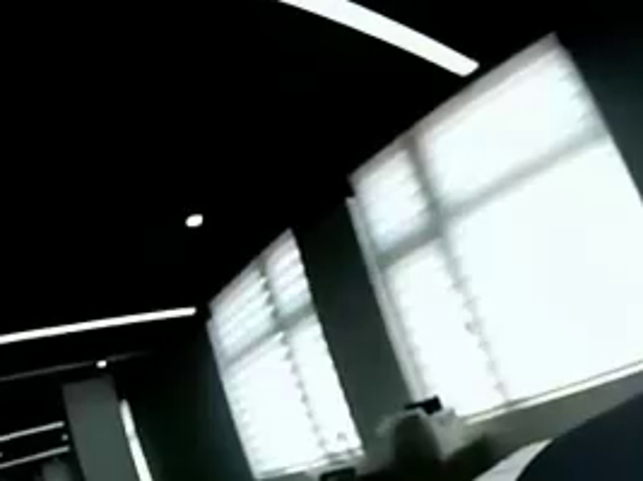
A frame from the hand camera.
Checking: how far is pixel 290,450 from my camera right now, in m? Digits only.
4.22
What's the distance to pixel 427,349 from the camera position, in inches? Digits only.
118
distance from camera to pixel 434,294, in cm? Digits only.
297
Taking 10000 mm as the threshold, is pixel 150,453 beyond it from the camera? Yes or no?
No.
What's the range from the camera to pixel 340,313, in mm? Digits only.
3515
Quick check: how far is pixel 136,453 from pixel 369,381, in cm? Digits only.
417
